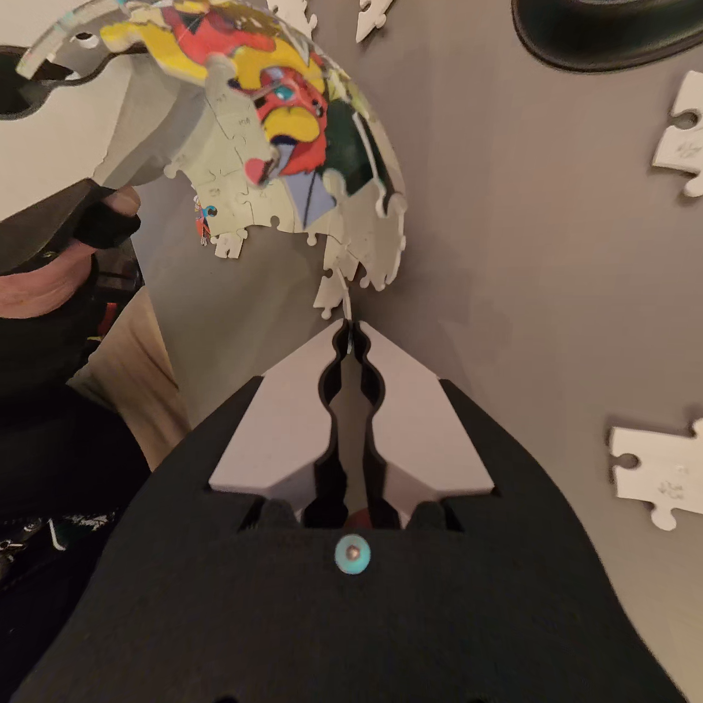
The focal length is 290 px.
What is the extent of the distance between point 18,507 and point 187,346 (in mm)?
158

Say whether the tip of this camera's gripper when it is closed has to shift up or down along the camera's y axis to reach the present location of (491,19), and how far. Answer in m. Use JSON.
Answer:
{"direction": "up", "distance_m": 0.124}

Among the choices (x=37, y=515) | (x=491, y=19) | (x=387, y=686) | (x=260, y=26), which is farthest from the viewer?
(x=37, y=515)

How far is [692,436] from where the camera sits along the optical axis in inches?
3.62

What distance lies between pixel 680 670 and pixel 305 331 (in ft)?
0.637

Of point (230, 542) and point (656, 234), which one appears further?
point (656, 234)

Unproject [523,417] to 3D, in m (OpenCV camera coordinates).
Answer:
(0.068, 0.026, 0.117)

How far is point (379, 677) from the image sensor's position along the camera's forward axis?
38 mm

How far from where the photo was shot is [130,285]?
72.11 inches

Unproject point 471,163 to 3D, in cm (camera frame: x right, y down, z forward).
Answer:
(5.2, -8.2, 12.8)

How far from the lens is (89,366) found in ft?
1.232

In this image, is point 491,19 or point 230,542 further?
point 491,19

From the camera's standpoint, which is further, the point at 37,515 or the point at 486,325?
the point at 37,515

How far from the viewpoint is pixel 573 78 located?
0.109 m

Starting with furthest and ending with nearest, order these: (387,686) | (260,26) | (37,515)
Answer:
(37,515), (260,26), (387,686)

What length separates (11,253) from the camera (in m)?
0.109

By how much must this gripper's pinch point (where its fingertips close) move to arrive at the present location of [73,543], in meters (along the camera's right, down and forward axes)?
(-0.209, 0.159, 0.069)

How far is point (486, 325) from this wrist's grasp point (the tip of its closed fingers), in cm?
6.3

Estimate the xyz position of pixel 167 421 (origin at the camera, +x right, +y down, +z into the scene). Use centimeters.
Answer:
(-20.8, 7.9, 33.4)

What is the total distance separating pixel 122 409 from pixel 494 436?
1.320 feet

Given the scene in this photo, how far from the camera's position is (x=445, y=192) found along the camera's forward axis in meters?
0.134

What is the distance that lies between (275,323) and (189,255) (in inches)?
4.86

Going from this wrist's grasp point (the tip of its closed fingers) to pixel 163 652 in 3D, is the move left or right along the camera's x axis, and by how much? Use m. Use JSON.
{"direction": "left", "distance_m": 0.026}

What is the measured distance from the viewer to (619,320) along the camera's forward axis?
4.00 inches

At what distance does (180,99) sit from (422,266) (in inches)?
4.53

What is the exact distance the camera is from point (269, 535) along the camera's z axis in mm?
52
